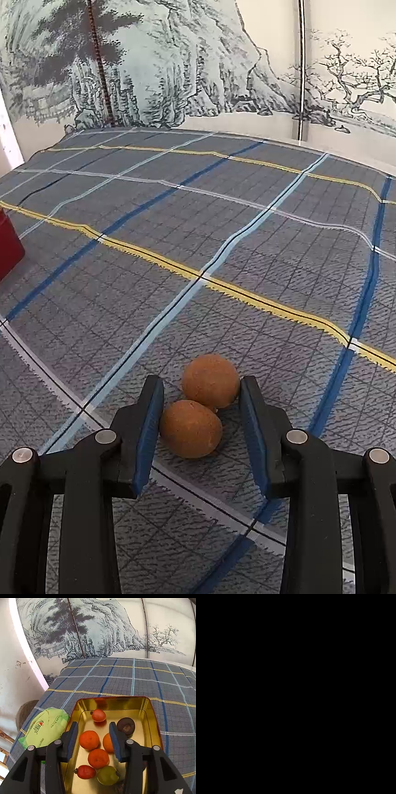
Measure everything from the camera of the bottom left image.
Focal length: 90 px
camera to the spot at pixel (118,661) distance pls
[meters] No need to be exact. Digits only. 0.50
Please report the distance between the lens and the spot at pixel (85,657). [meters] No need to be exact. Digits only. 0.69
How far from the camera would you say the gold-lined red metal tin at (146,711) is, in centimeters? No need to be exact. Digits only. 20
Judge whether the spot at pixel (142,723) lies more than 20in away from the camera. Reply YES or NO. NO
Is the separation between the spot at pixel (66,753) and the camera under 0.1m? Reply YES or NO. YES
